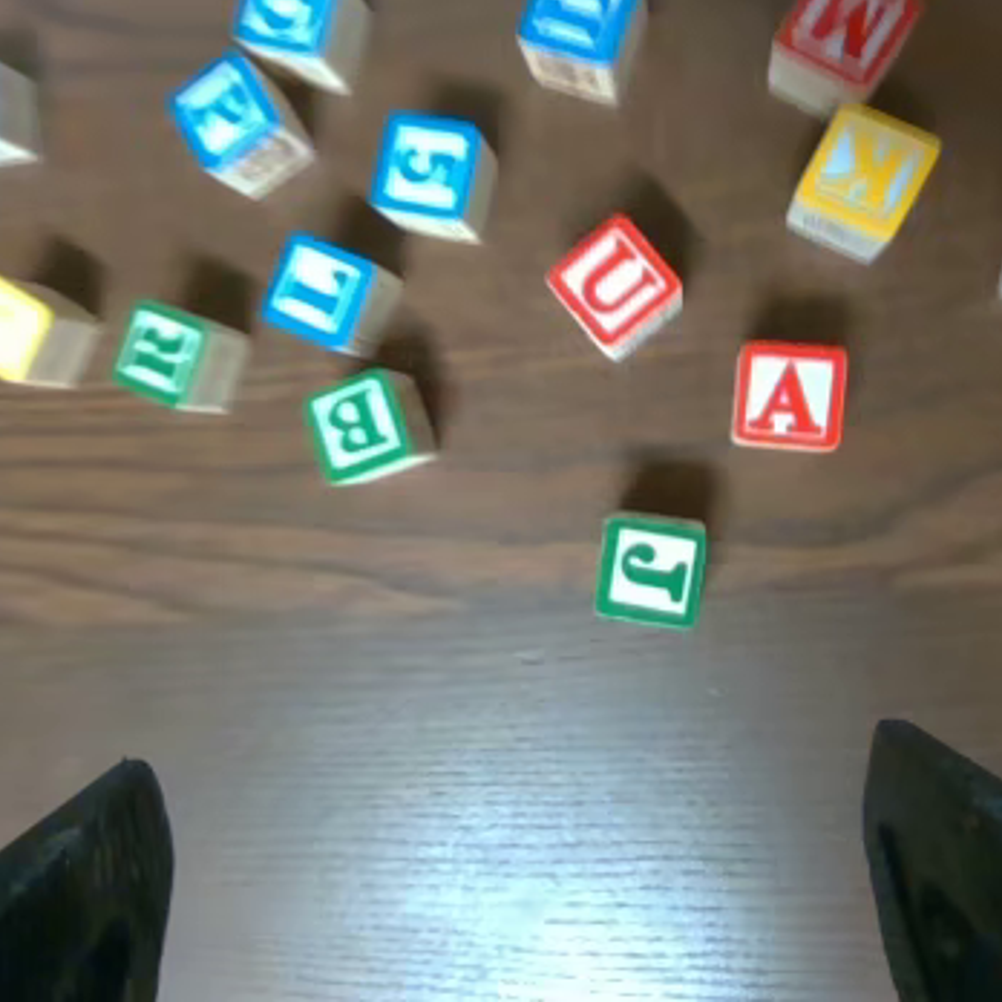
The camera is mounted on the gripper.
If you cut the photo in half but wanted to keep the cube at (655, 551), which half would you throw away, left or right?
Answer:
left
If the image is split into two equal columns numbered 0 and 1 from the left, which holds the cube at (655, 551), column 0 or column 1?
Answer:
column 1
